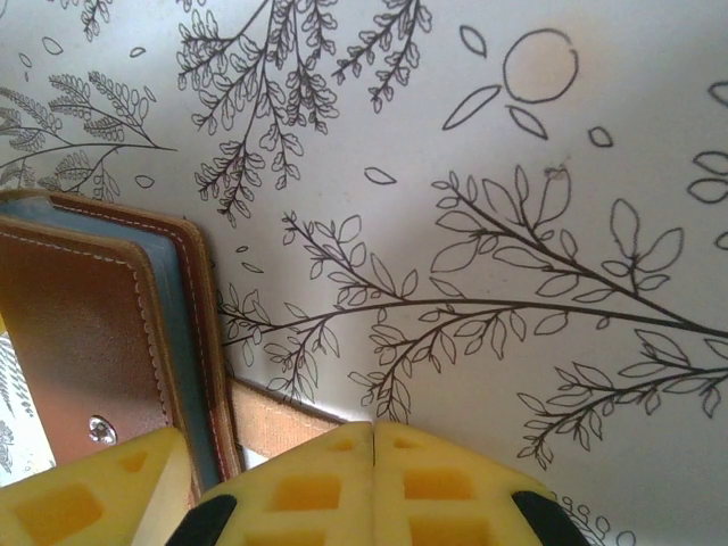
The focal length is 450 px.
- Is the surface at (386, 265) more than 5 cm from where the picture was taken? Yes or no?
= yes
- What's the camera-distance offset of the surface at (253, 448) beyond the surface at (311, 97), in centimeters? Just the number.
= 4.4
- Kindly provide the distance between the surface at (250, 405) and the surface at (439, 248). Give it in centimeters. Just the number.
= 6.8
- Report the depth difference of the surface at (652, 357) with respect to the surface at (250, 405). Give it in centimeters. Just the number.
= -4.9
